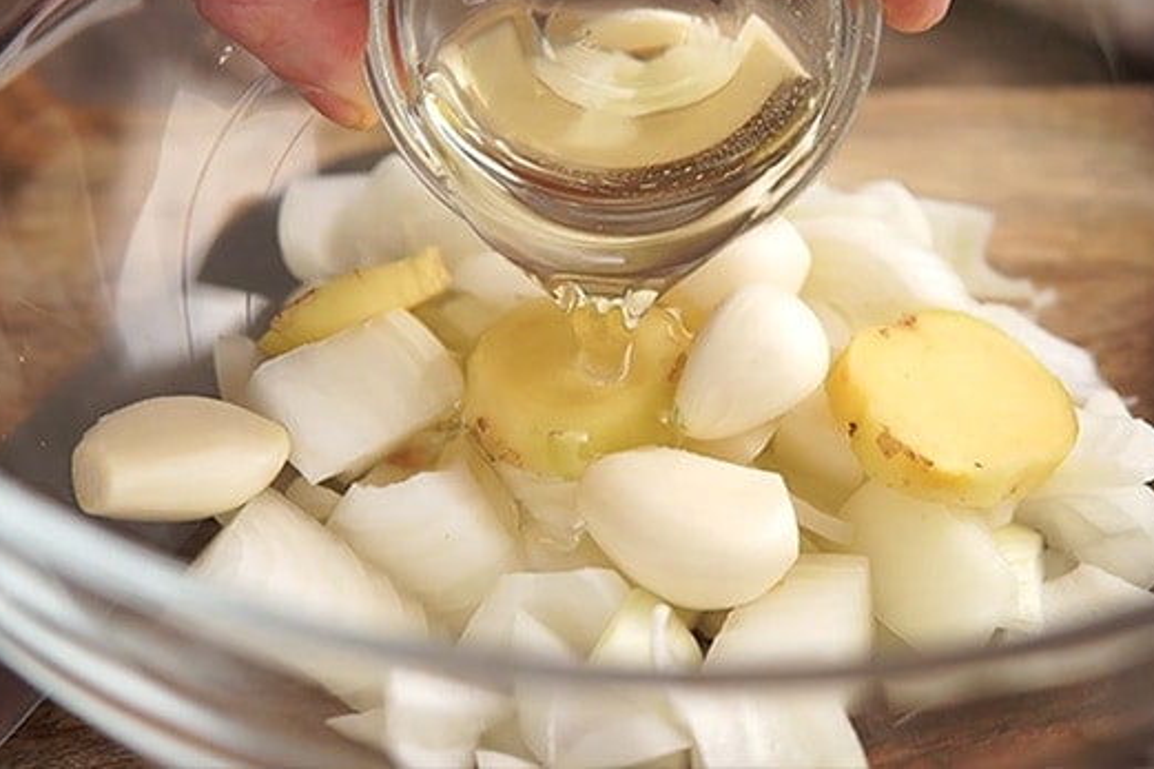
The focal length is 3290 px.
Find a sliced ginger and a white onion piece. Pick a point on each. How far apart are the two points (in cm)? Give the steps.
Sliced ginger: at (951, 408), depth ≈ 40.5 cm
White onion piece: at (311, 590), depth ≈ 38.8 cm
Gap in the image plane ≈ 8.0 cm
Depth gap = 40.5 - 38.8 = 1.7 cm
Total distance = sqrt(gap in the image plane^2 + depth gap^2) = sqrt(8.0^2 + 1.7^2) = 8.2 cm
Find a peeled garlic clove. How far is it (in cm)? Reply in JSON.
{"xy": [689, 524], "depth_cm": 38.5}
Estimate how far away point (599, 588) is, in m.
0.389
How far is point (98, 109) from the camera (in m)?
0.458
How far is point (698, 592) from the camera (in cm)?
38.7
